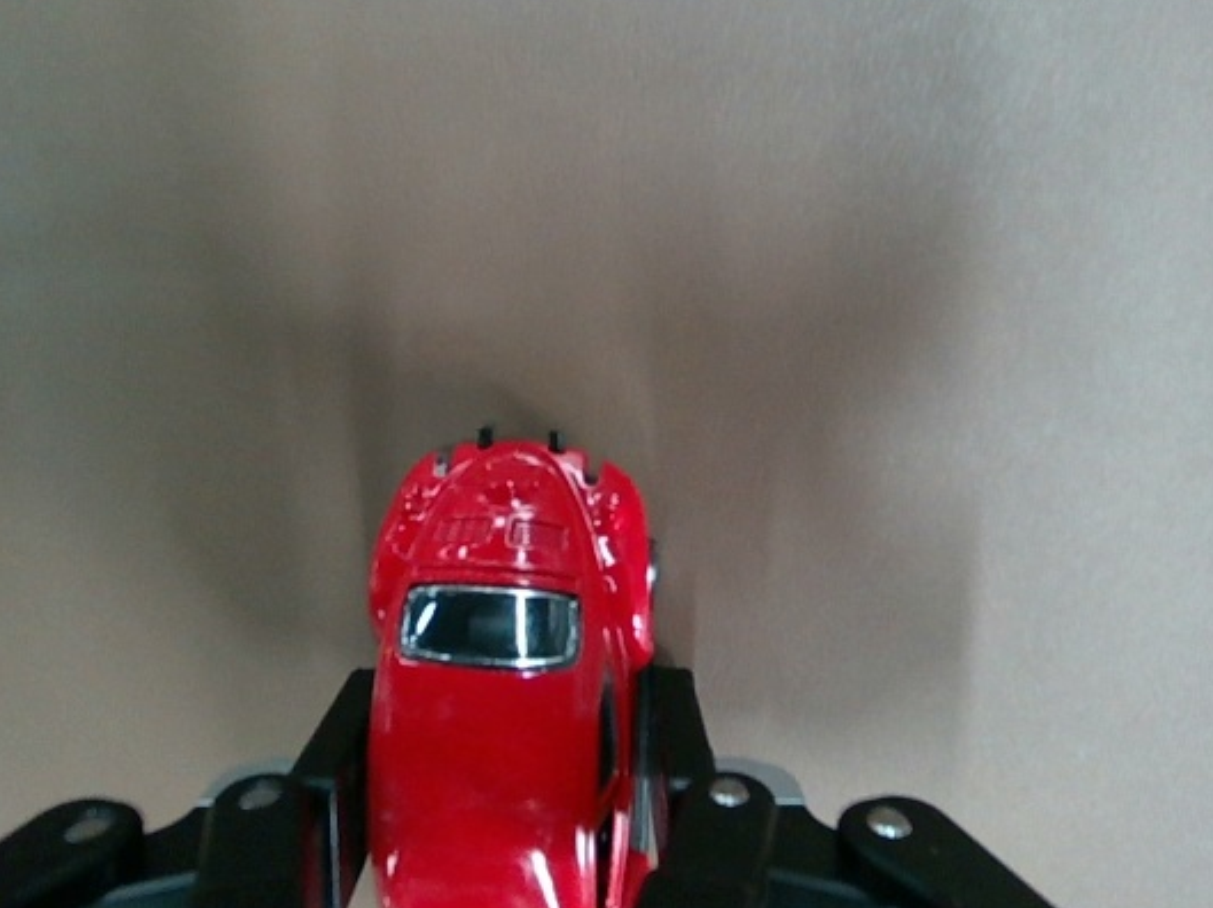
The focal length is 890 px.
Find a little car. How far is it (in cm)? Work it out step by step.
Pixel: (512, 565)
Opposite edges: (378, 674), (637, 677)
Size in the image = √((637 - 378)² + (677 - 674)²) = 259 px
True size ≈ 3.9 cm
Depth = focal length · true size / size in the image = 890 · 3.9 / 259 = 13.4 cm
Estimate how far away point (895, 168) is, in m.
0.131
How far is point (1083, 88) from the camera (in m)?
0.123
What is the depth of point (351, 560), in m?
0.167
